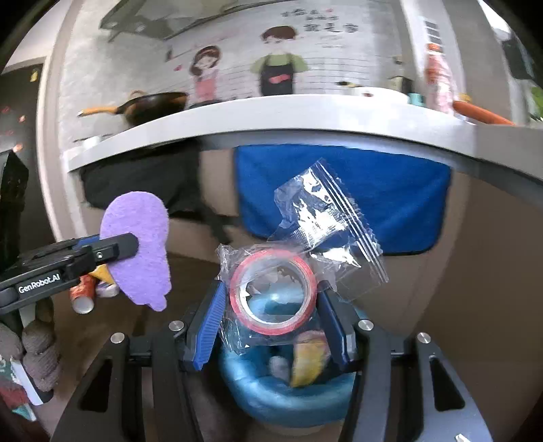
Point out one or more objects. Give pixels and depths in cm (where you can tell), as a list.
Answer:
- clear zip bag [325, 217]
- blue bag [281, 390]: 20.4 cm
- yellow wrapper [311, 364]: 25.7 cm

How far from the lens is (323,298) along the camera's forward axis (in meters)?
0.097

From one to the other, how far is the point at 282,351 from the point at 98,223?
33.54 inches

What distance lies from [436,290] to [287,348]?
0.310 metres

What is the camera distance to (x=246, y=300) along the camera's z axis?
0.353ft

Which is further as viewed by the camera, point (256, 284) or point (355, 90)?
point (355, 90)

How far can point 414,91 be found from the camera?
42.1 centimetres

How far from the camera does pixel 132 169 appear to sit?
441mm

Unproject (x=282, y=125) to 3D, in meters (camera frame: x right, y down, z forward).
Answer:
(0.018, -0.153, 0.279)

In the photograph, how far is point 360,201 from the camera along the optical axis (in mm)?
294

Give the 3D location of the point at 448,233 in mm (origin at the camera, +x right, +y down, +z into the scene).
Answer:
(310, 5, 264)

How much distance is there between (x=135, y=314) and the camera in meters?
0.308

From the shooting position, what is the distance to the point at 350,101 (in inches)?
9.05

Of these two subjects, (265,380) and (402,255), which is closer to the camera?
(265,380)

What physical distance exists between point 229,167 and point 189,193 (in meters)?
0.105

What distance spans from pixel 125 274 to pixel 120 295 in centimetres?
29.9

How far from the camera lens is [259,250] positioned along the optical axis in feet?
0.394

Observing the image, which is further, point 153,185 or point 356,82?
point 356,82
